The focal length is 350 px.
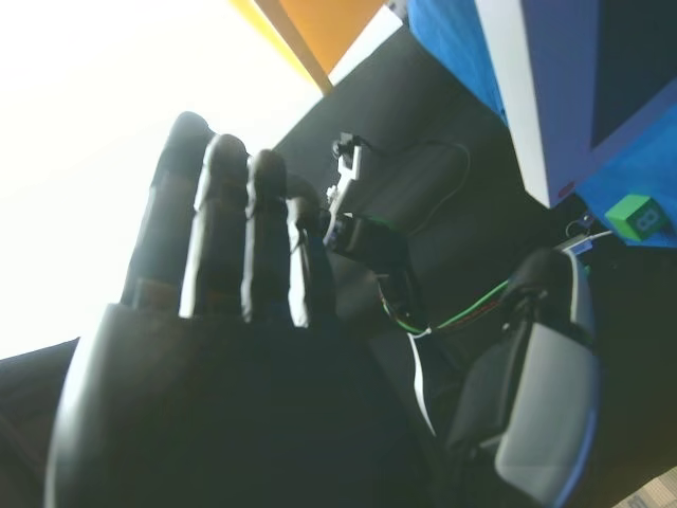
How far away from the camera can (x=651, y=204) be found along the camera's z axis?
337 mm
